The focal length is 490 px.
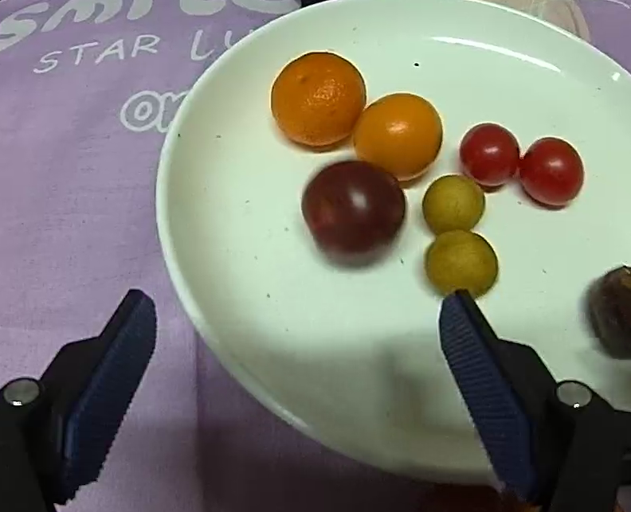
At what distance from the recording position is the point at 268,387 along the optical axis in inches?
5.63

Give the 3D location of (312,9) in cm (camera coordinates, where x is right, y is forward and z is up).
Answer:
(-0.1, 24.0, 13.2)

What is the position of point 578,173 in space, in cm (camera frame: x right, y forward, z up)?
(11.7, 19.3, 3.2)

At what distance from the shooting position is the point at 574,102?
236 mm

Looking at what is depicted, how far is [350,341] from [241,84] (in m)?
0.13

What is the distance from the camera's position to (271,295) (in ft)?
0.61

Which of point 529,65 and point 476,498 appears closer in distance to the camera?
point 476,498

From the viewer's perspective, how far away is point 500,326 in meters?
0.18

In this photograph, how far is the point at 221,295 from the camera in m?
0.17

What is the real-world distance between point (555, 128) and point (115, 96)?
9.49 inches

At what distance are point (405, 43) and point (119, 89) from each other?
0.17 meters

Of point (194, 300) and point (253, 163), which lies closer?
point (194, 300)

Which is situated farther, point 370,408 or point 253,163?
point 253,163

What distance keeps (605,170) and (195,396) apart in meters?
0.22

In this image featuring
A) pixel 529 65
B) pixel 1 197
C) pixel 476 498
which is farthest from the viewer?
pixel 529 65

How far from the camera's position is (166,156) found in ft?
0.61

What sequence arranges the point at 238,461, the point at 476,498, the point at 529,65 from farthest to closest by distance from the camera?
the point at 529,65, the point at 238,461, the point at 476,498

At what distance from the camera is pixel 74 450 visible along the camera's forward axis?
71 mm

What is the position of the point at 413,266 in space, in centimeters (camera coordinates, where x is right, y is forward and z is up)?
(3.9, 19.6, -0.5)

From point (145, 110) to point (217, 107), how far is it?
0.171ft

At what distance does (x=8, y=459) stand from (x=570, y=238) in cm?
21.7

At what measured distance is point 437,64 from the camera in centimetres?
25.6

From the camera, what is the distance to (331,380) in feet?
0.55
